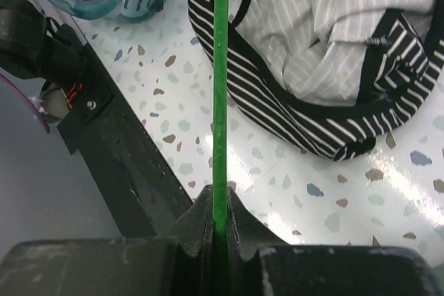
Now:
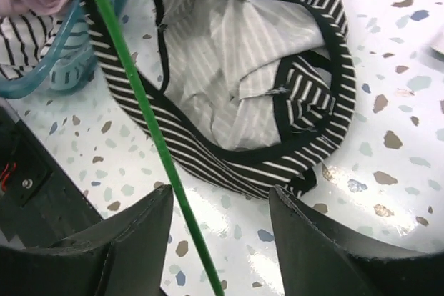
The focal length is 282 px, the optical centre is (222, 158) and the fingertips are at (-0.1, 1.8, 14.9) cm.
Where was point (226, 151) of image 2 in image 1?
[294, 99]
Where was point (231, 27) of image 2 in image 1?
out of view
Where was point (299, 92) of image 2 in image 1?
[400, 48]
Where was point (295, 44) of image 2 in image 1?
out of view
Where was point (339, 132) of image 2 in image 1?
[415, 102]
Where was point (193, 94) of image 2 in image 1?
[271, 33]
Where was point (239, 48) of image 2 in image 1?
out of view
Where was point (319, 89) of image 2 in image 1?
[421, 49]
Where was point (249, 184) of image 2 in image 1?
[308, 137]
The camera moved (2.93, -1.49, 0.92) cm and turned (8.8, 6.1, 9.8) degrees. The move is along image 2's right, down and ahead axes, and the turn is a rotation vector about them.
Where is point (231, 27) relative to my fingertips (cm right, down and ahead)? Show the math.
In image 1: out of view, so can't triangulate
Estimated depth ~ 24.7 cm
Right of the camera = (x - centre x) * depth / focal length = (231 - 222) * 24.7 / 282 = 0.8 cm
Down from the camera = (y - centre y) * depth / focal length = (27 - 158) * 24.7 / 282 = -11.5 cm
From the fingertips = (right, down, depth) - fingertips = (0.8, -11.5, 24.7) - (-0.1, 1.8, 14.9) = (0.9, -13.3, 9.8) cm
If I closed now, would that point be between the fingertips? no
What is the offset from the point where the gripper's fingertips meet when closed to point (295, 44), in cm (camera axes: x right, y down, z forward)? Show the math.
In image 1: out of view, so can't triangulate
Estimated depth ~ 23.3 cm
Right of the camera = (x - centre x) * depth / focal length = (295 - 222) * 23.3 / 282 = 6.0 cm
Down from the camera = (y - centre y) * depth / focal length = (44 - 158) * 23.3 / 282 = -9.4 cm
From the fingertips = (right, down, depth) - fingertips = (6.0, -9.4, 23.3) - (-0.1, 1.8, 14.9) = (6.1, -11.2, 8.4) cm
If I closed now, would that point be between the fingertips? no
